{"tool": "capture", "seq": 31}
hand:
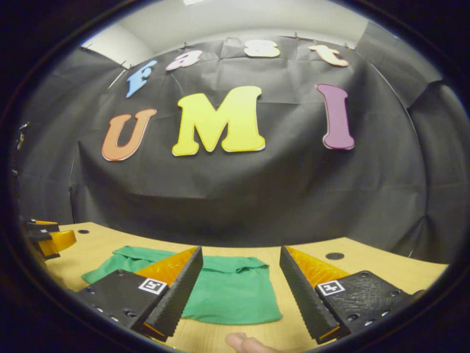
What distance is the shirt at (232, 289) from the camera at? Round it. 22 centimetres
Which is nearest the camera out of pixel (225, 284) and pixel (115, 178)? Pixel (225, 284)
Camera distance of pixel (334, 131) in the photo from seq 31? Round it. 46 centimetres
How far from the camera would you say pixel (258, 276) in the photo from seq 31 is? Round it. 27 centimetres
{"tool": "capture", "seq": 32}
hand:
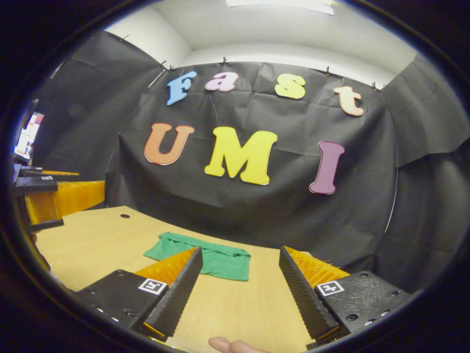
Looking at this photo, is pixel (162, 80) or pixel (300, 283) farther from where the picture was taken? Pixel (162, 80)
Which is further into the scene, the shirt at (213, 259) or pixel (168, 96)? Pixel (168, 96)
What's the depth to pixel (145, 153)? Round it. 89 centimetres
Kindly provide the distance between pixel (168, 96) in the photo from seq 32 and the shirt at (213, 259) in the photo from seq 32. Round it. 122 centimetres
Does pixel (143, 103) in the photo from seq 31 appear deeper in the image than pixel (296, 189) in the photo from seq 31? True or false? True
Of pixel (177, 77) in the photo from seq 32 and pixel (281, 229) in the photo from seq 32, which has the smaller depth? Pixel (281, 229) in the photo from seq 32
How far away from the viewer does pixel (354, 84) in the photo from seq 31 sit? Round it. 46 centimetres
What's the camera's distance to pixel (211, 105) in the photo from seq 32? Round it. 89 centimetres
